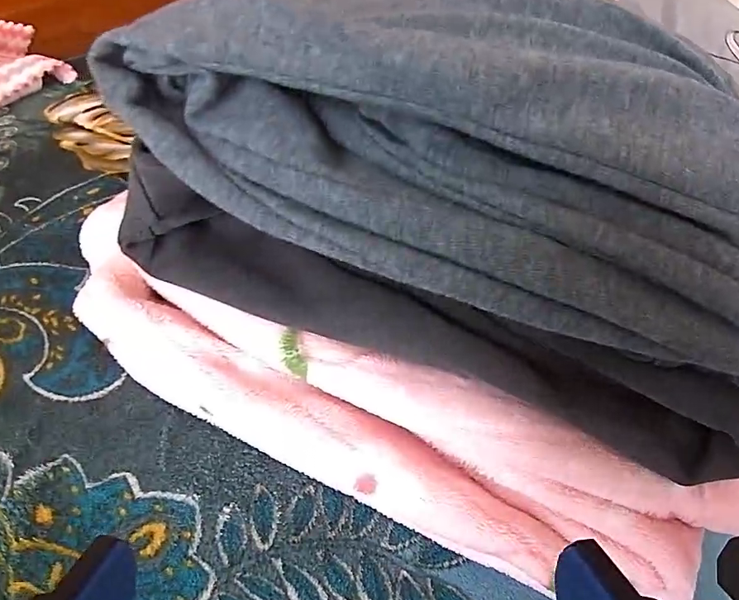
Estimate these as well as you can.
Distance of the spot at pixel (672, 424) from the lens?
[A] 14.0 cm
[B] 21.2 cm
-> [A]
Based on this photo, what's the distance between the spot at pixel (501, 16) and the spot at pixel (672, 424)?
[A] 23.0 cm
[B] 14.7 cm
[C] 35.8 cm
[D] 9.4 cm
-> [B]
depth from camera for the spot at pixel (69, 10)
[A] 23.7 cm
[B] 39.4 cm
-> [B]
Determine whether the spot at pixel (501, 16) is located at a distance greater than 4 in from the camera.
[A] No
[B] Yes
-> [B]
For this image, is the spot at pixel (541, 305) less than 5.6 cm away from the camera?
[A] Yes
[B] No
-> [B]
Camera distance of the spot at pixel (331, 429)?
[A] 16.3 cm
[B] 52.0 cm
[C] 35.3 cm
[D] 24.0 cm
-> [A]
